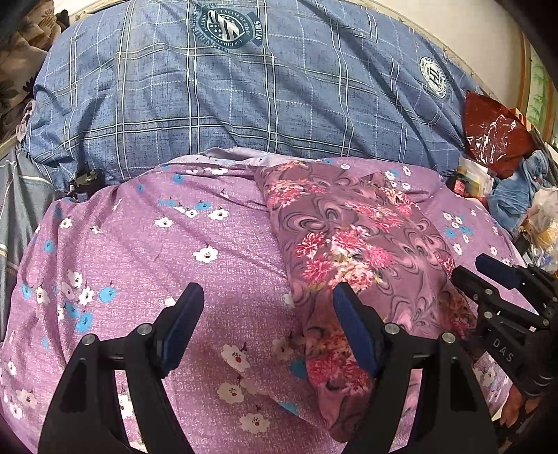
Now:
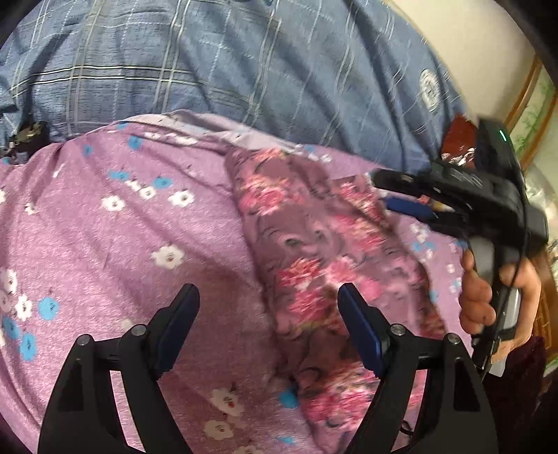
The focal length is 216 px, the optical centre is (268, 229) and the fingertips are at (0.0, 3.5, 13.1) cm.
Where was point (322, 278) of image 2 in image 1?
[328, 245]
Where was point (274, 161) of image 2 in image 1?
[294, 168]
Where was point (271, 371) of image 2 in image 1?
[283, 336]
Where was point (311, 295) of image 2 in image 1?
[318, 261]
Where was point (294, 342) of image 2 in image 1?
[304, 305]
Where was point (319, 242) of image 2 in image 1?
[330, 218]
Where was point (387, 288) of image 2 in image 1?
[401, 260]
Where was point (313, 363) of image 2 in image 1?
[317, 322]
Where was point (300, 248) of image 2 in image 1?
[311, 224]
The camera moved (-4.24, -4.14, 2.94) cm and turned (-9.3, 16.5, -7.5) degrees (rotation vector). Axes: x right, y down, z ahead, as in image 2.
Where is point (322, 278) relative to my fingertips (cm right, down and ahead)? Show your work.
In image 1: (328, 245)
Lens distortion: small
With the camera's turn undone = (328, 245) rotated by (9.3, -16.5, 7.5) degrees = (264, 213)
Parallax in y = 213 - 278 = -65 px
Pixels from centre = 213 - 229 = -16 px
Depth = (focal length * move down - pixels from centre * move ahead) / parallax = (216 * (-4.14) - (-16) * 2.94) / (-65) = (-894.24 - (-47.04)) / (-65) = -847.2 / (-65) = 13.0 cm
Right of the camera ≈ 3.4 cm
Down from the camera ≈ 3.1 cm
From the fingertips = (right, down, depth) - fingertips = (3.4, 3.1, 13.0) - (0.0, 3.5, 13.1) = (3.4, -0.4, -0.1) cm
If I closed now, would that point be between the fingertips? maybe
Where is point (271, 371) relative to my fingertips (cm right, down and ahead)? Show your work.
In image 1: (283, 336)
Lens distortion: too large to triangulate
Depth ≈ 12.7 cm
Right of the camera ≈ 0.2 cm
Down from the camera ≈ 9.9 cm
From the fingertips = (right, down, depth) - fingertips = (0.2, 9.9, 12.7) - (0.0, 3.5, 13.1) = (0.2, 6.4, -0.4) cm
If I closed now, would that point be between the fingertips? no
